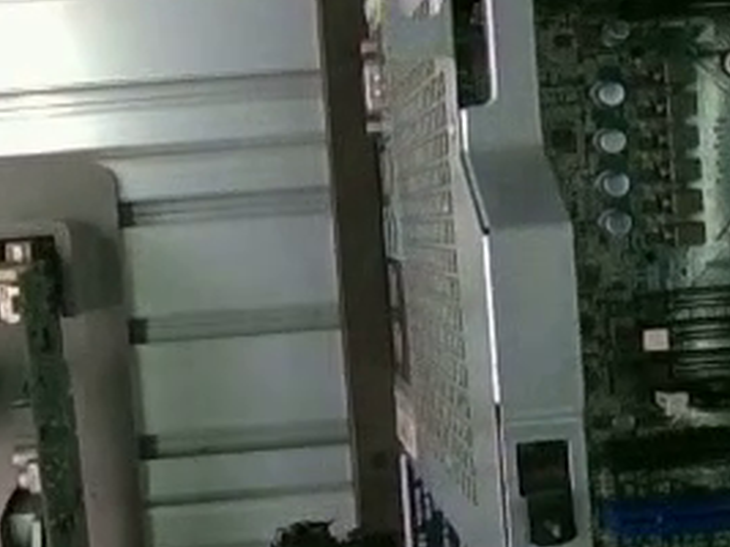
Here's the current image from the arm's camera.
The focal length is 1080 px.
What is the distance between the camera and the surface at (198, 225)? I need it in inches.
14.2
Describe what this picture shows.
It shows a close view of the inside of a computer or similar electronic equipment, with grey metal panels, a perforated metal bracket and a green circuit board on the right.
Would the point at pixel (53, 490) be more than 30 inches from the camera in this shot? Answer yes or no.
no
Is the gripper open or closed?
It can't be told, because no gripper fingers can be clearly made out in the photo.
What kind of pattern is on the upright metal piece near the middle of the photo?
A grid of small holes
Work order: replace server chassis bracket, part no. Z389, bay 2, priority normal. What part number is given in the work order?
Z389
